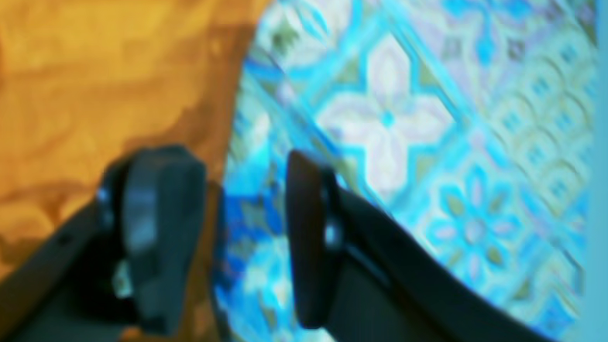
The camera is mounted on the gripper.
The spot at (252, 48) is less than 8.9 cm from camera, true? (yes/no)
no

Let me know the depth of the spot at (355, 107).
That's 23.9 cm.

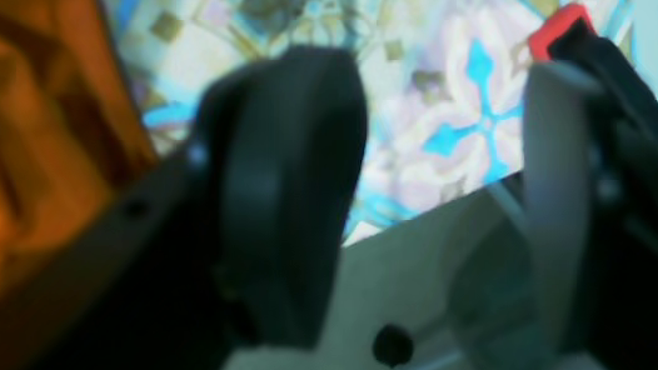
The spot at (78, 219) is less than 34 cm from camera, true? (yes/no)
yes

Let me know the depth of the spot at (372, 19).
That's 23.4 cm.

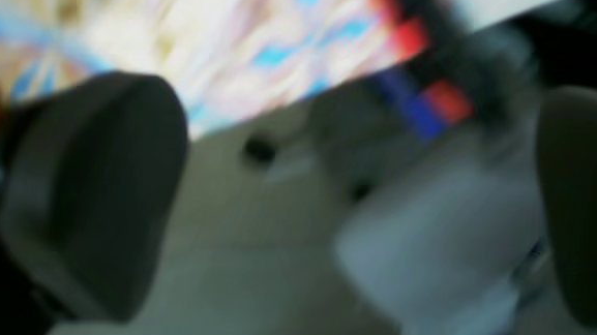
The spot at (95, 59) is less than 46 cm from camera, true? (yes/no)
yes

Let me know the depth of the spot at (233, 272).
That's 142.6 cm.

